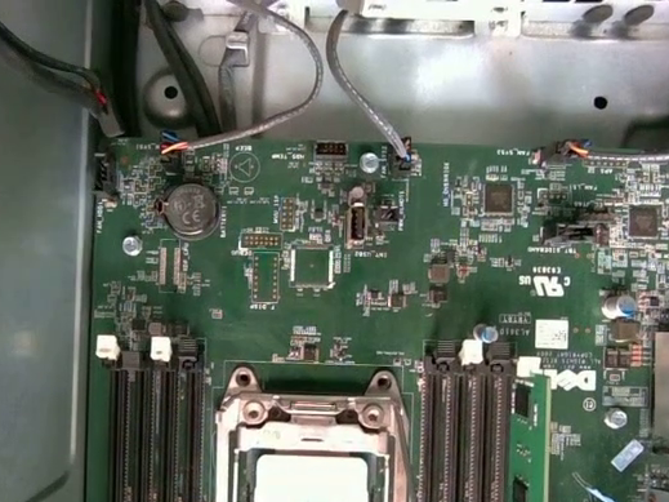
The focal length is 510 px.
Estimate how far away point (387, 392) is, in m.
0.202
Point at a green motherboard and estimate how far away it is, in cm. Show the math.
Position in the image: (514, 283)
Opposite edges: (90, 378), (653, 379)
Size in the image = sqrt((653 - 90)^2 + (379 - 378)^2) = 563 px
Actual size: about 22.5 cm
Depth = focal length * actual size / size in the image = 510 * 22.5 / 563 = 20.4 cm
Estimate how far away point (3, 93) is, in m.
0.146
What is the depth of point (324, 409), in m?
0.198
